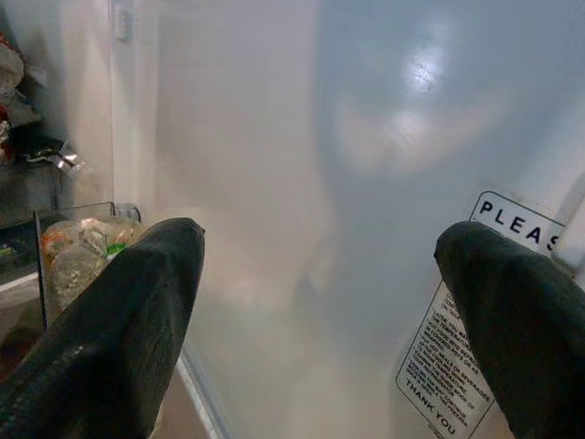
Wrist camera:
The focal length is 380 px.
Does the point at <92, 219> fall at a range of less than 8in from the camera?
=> no
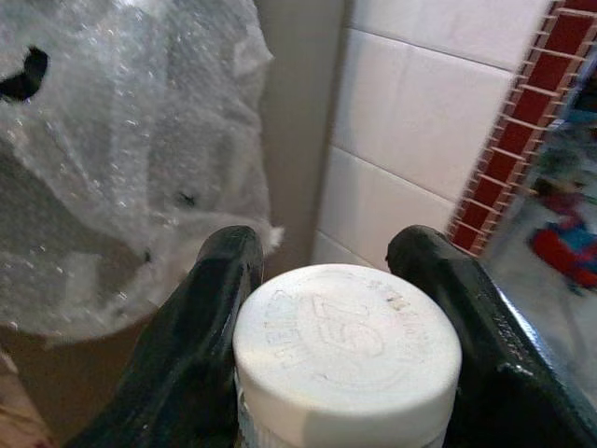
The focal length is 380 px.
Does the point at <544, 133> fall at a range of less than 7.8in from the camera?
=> no
